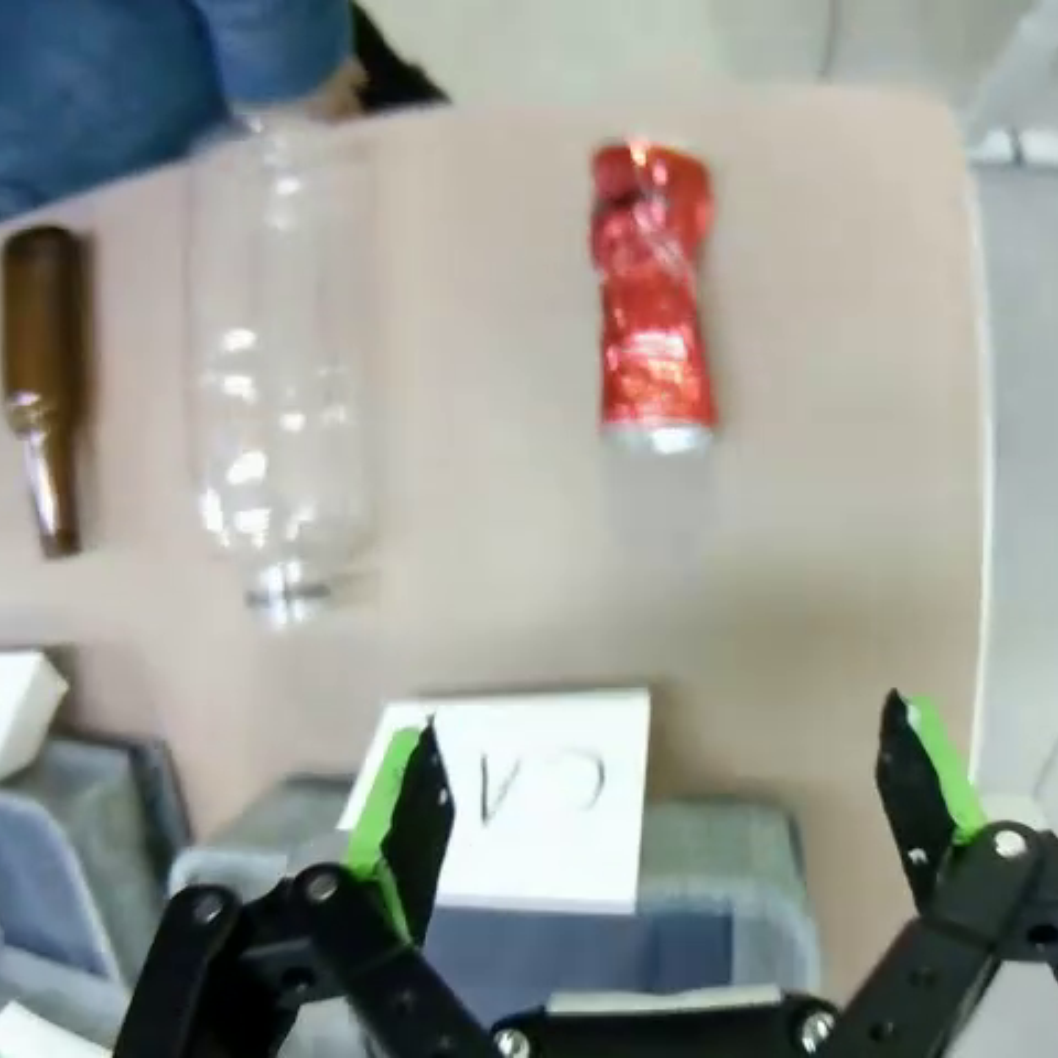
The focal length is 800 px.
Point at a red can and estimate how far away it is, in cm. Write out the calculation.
Pixel: (653, 210)
Opposite edges: (603, 298), (698, 296)
Size in the image = √((698 - 603)² + (298 - 296)²) = 95 px
Physical size ≈ 4.0 cm
Depth = focal length × physical size / size in the image = 800 × 4.0 / 95 = 33.7 cm
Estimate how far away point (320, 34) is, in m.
0.345
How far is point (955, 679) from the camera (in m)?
0.358
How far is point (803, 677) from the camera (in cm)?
36.6
